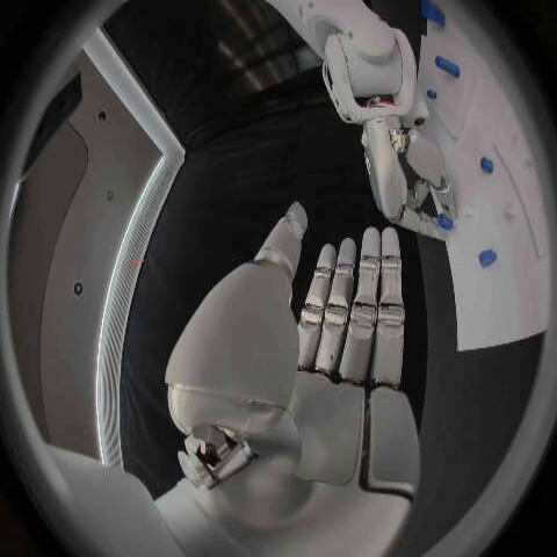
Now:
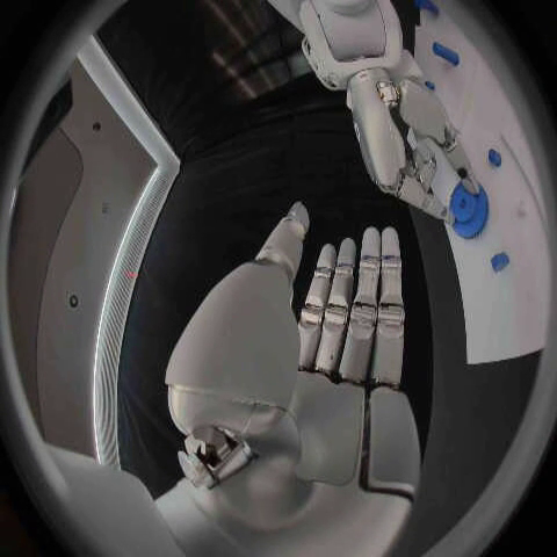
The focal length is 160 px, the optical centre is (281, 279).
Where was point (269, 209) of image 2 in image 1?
[274, 202]
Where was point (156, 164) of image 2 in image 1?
[161, 153]
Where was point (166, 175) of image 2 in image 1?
[171, 165]
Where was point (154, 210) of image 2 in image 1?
[159, 199]
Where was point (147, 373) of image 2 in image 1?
[151, 359]
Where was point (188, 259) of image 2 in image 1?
[193, 248]
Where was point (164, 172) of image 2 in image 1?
[169, 161]
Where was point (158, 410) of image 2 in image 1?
[161, 395]
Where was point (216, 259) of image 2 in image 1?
[221, 248]
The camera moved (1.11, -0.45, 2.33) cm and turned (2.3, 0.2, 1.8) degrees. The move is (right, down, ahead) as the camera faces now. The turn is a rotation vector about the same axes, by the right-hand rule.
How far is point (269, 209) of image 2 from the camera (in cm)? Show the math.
In image 1: (274, 202)
Lens distortion: too large to triangulate
Depth ≈ 71.0 cm
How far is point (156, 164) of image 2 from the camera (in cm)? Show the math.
In image 1: (161, 153)
Lens distortion: too large to triangulate
Depth ≈ 105.3 cm
